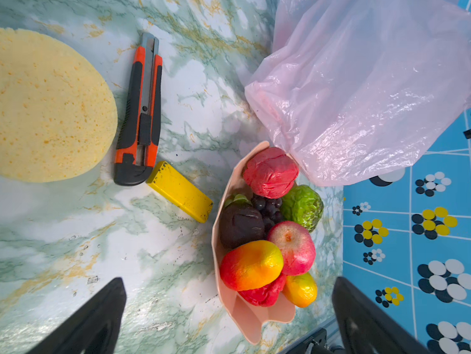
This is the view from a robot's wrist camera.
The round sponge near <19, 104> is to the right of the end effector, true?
No.
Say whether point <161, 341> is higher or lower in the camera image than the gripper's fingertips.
Lower.
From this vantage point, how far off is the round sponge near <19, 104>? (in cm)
14.5 cm.
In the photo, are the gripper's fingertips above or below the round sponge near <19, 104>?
Below.
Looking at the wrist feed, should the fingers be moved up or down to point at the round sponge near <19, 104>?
Up.
